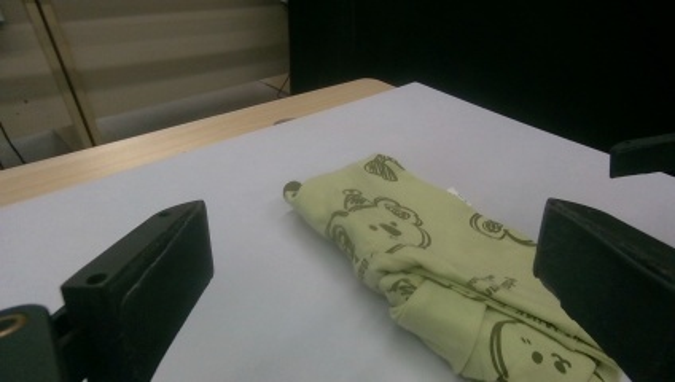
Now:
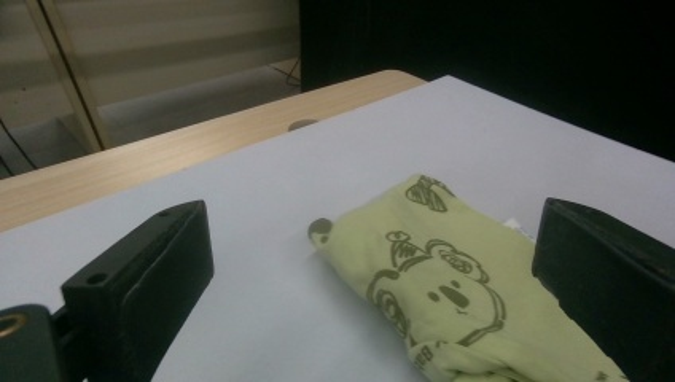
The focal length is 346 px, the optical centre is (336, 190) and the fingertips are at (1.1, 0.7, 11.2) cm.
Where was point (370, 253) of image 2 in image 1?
[329, 202]
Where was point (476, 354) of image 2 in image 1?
[397, 257]
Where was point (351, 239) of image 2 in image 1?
[314, 193]
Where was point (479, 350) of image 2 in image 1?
[399, 255]
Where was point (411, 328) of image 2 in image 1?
[356, 250]
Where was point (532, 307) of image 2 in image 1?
[451, 240]
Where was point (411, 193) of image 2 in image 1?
[369, 166]
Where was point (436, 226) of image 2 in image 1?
[386, 189]
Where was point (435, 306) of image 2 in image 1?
[373, 233]
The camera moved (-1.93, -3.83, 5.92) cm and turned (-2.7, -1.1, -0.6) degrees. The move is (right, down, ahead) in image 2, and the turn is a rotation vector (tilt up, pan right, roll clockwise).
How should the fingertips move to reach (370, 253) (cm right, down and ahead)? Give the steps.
Same point in image 1: (329, 202)
Lens distortion: small
Without the rotation = (329, 202) rotated by (2.7, 1.1, 0.6) degrees = (336, 186)
Shift in y = 186 - 253 = -67 px
Pixels from centre = 186 - 190 = -4 px
Depth = (focal length * move down - pixels from centre * move ahead) / shift = (346 * (-3.83) - (-4) * 5.92) / (-67) = (-1325.18 - (-23.68)) / (-67) = -1301.5 / (-67) = 19.4 cm
Right of the camera = (x - centre x) * depth / focal length = (370 - 336) * 19.4 / 346 = 1.9 cm
Down from the camera = (y - centre y) * depth / focal length = (253 - 190) * 19.4 / 346 = 3.5 cm
Offset = (right, down, depth) - fingertips = (1.9, 3.5, 19.4) - (1.1, 0.7, 11.2) = (0.8, 2.8, 8.2) cm
Between the fingers? no
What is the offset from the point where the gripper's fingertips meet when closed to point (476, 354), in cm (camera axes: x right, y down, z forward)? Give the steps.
Same point in image 1: (397, 257)
Lens distortion: small
Without the rotation = (397, 257) rotated by (2.7, 1.1, 0.6) degrees = (403, 241)
Shift in y = 241 - 354 = -113 px
Pixels from centre = 241 - 190 = 51 px
Depth = (focal length * move down - pixels from centre * move ahead) / shift = (346 * (-3.83) - 51 * 5.92) / (-113) = (-1325.18 - 301.92) / (-113) = -1627.1 / (-113) = 14.4 cm
Right of the camera = (x - centre x) * depth / focal length = (476 - 336) * 14.4 / 346 = 5.8 cm
Down from the camera = (y - centre y) * depth / focal length = (354 - 190) * 14.4 / 346 = 6.8 cm
Offset = (right, down, depth) - fingertips = (5.8, 6.8, 14.4) - (1.1, 0.7, 11.2) = (4.7, 6.1, 3.2) cm
Between the fingers? no
